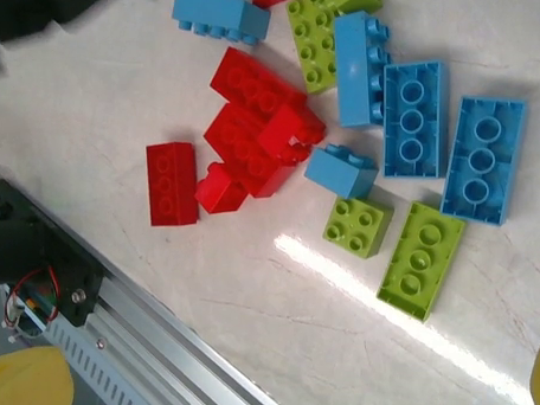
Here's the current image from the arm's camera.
<question>One person says the lime green brick at pixel (312, 11) is left of the light blue brick at pixel (417, 88) in the camera view; another says right. Which word did the mistaken person use: right or left?
(1) left
(2) right</question>
<answer>(2) right</answer>
<question>Moving your eyes upward from the bottom of the picture, which do you hit first: the light blue brick at pixel (417, 88) or the lime green brick at pixel (312, 11)?
(1) the light blue brick
(2) the lime green brick</question>
<answer>(1) the light blue brick</answer>
<question>Which of the gripper's sides, left or right, faces the light blue brick at pixel (417, 88) from the wrist camera's view?
(1) right
(2) left</question>
<answer>(1) right</answer>
